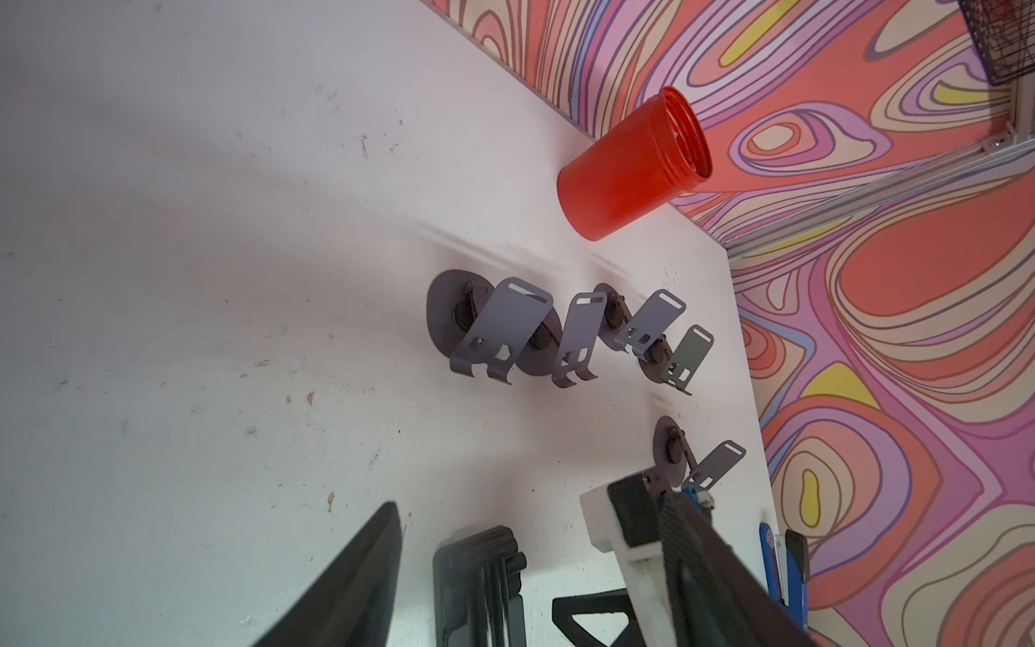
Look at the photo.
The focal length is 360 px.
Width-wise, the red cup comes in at 10.1 centimetres.
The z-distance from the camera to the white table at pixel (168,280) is 20.9 centimetres.
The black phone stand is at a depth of 25.9 centimetres.
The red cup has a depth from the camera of 40.3 centimetres.
